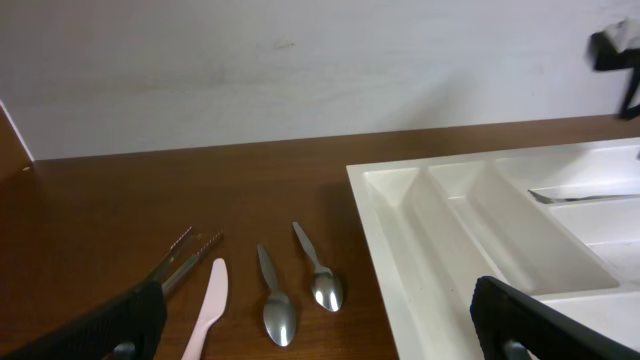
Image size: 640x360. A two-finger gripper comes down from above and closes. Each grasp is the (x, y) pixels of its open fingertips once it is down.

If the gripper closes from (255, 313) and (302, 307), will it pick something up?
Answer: Yes

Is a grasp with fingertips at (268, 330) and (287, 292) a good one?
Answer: No

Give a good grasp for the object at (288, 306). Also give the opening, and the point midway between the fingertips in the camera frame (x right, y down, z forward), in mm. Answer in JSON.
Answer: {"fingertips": [[249, 322], [307, 305]], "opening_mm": 53, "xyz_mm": [-37, 118, 287]}

